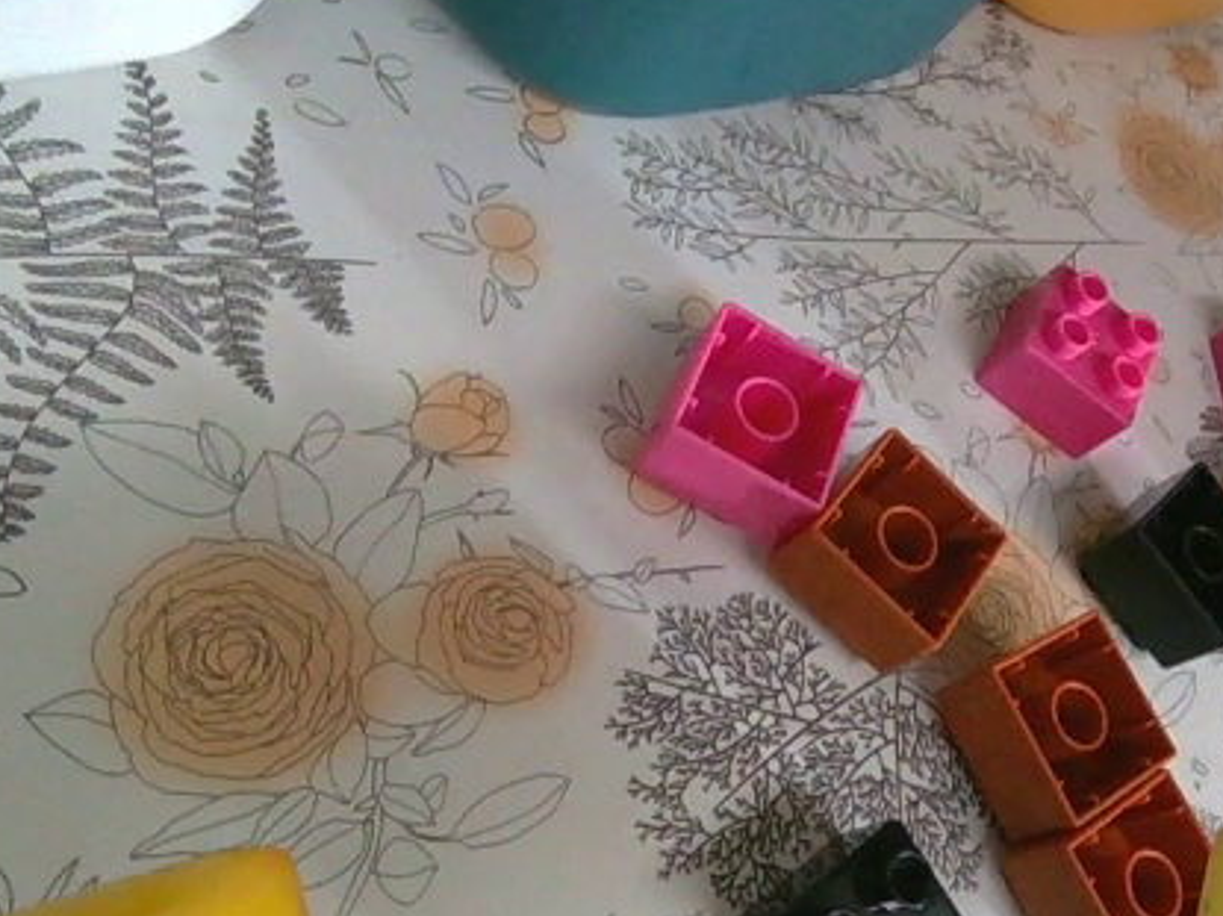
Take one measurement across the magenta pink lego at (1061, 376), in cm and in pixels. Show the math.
Real span ≈ 3.5 cm
Edge pixels: (1026, 419), (1118, 308)
Span in the image = sqrt((1118 - 1026)^2 + (419 - 308)^2) = 144 px
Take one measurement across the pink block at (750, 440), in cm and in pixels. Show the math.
Real span ≈ 3.6 cm
Edge pixels: (710, 514), (801, 346)
Span in the image = sqrt((801 - 710)^2 + (514 - 346)^2) = 191 px
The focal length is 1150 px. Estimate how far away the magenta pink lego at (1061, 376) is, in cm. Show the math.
Depth = focal length * real span / span in the image = 1150 * 3.5 / 144 = 28.0 cm
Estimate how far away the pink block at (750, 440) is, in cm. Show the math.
Depth = focal length * real span / span in the image = 1150 * 3.6 / 191 = 21.7 cm
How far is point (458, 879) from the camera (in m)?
0.177
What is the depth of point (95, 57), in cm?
20.0
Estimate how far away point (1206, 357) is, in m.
0.312
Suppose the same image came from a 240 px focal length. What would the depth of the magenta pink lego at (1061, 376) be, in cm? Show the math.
Depth = focal length * real span / span in the image = 240 * 3.5 / 144 = 5.8 cm
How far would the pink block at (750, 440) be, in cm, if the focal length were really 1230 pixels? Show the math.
Depth = focal length * real span / span in the image = 1230 * 3.6 / 191 = 23.2 cm
